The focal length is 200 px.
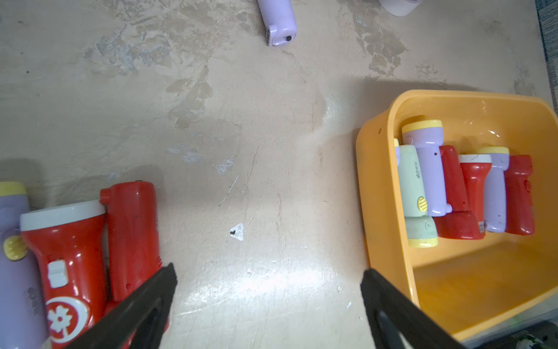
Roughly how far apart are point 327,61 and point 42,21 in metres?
0.313

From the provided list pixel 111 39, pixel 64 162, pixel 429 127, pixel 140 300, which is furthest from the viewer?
pixel 429 127

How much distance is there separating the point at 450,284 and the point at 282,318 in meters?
0.240

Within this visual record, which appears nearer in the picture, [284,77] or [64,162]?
[64,162]

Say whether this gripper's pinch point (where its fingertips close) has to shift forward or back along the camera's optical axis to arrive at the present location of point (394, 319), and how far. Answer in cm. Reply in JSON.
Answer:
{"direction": "back", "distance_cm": 2.3}

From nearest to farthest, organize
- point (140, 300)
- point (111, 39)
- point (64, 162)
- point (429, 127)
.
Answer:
point (140, 300) → point (64, 162) → point (111, 39) → point (429, 127)

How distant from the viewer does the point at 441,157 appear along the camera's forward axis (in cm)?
26.8

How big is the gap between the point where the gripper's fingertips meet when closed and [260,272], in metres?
0.136

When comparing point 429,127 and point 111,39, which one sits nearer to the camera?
point 111,39

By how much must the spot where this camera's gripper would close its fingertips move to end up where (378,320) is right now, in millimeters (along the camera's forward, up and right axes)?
(-12, -10, 46)

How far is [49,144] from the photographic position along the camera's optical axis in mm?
178

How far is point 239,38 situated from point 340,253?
0.282 metres

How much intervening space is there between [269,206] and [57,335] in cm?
19.0

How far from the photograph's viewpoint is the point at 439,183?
10.02 inches

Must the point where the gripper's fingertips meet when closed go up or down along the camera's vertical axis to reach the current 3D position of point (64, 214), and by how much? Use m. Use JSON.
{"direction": "up", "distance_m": 0.020}

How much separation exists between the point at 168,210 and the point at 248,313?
13.3 centimetres

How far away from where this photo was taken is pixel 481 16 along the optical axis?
396mm

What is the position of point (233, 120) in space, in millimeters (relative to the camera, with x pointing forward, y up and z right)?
(229, 54, -44)

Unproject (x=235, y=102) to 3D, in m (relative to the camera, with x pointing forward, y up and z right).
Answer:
(0.232, 0.075, -0.042)

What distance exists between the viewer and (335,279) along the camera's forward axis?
9.56 inches

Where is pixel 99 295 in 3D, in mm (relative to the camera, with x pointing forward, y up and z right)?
(152, -92, -134)

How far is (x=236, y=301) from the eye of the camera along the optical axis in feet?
0.682

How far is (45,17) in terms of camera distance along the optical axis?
0.188m

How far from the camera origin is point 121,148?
194 mm

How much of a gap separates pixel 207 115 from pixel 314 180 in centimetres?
14.8

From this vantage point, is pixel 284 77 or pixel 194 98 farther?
pixel 284 77

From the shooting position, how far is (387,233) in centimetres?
21.0
